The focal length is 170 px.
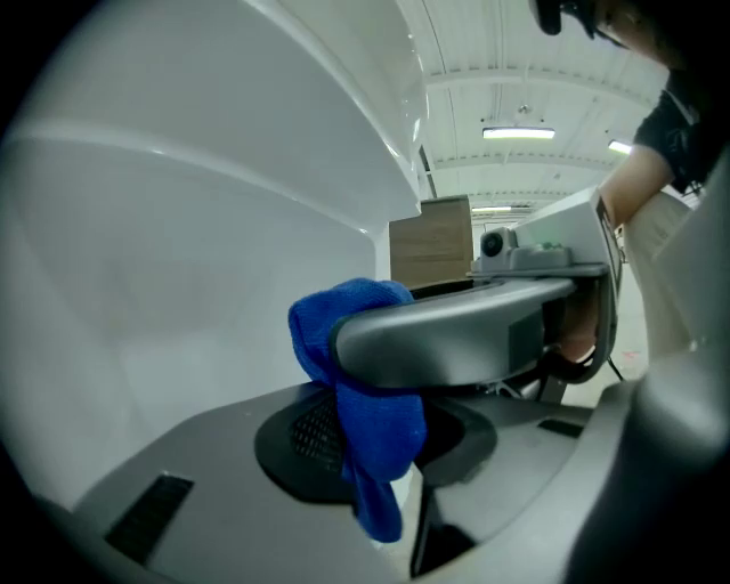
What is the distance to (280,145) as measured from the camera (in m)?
0.059

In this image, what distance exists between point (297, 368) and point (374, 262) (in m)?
0.178

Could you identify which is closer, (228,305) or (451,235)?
(228,305)

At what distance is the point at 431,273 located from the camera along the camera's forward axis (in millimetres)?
780

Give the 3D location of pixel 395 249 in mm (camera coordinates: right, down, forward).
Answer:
(142, -209, 843)

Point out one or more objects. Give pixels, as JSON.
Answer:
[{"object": "cloth", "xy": [382, 432]}]

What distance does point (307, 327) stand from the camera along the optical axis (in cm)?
8.2

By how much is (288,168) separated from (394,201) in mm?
92

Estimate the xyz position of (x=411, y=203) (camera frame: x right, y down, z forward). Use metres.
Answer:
(0.040, -0.079, 0.144)

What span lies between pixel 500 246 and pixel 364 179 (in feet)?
0.333

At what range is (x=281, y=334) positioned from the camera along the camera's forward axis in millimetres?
218

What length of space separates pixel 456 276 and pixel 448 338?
0.788 m

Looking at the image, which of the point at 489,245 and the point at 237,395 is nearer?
the point at 489,245

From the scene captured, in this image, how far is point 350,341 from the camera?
0.056m

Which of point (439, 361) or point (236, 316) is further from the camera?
point (236, 316)

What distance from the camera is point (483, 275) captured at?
112 millimetres

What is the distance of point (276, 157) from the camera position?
0.204 feet

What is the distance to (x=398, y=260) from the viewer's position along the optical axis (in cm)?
83.9
